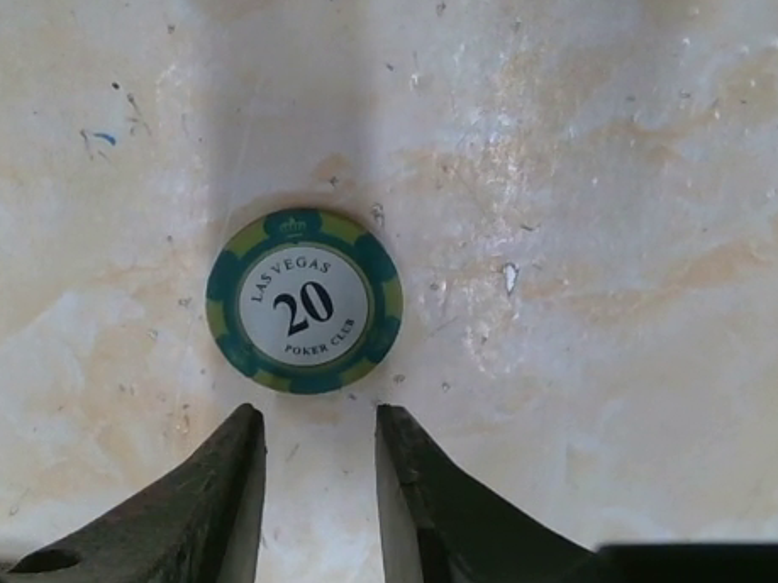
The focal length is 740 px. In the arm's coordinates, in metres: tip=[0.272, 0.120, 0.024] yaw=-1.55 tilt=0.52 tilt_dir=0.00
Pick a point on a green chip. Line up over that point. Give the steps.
Green chip: at (304, 290)
Where the gripper would land: (323, 396)
Gap right in the image ≈ -0.004 m
Gap up in the image ≈ 0.024 m
Image right, in the arm's axes = (cos(yaw), sin(yaw)) = (cos(-1.55), sin(-1.55)) = (0.021, -1.000)
Image up, in the arm's axes = (-sin(yaw), cos(yaw)) = (1.000, 0.021)
Move = gap right × image right + gap up × image up = -0.004 × (0.021, -1.000) + 0.024 × (1.000, 0.021) = (0.024, 0.005) m
Goal = tip + move = (0.272, 0.120) + (0.024, 0.005) = (0.296, 0.125) m
Distance to move = √(0.024² + 0.005²) = 0.025 m
Already lined up (within 0.02 m)? 0.025 ≥ 0.02, so no
